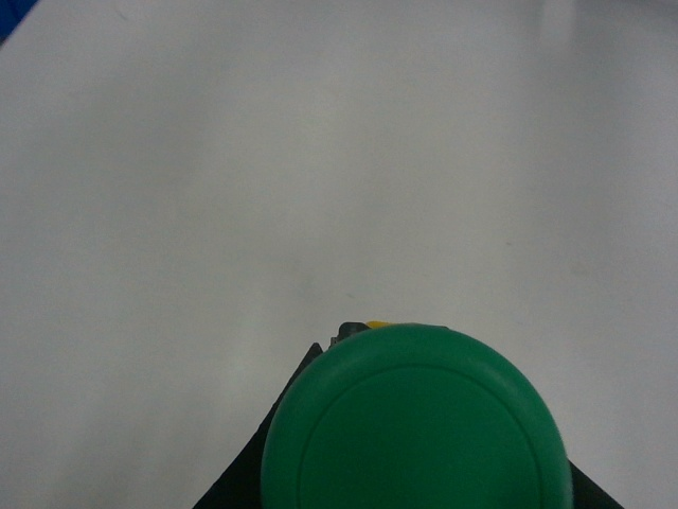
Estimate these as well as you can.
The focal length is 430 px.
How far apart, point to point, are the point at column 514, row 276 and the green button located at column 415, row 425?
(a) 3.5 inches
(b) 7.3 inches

b

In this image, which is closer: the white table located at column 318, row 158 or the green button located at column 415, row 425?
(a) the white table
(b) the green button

b

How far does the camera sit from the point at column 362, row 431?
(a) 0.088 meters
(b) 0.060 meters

b

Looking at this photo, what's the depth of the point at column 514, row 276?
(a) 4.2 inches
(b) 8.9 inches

b

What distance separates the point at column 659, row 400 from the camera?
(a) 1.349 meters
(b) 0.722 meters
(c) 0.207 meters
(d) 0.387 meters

c

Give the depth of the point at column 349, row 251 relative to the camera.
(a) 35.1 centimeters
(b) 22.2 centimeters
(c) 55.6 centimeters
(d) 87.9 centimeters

b

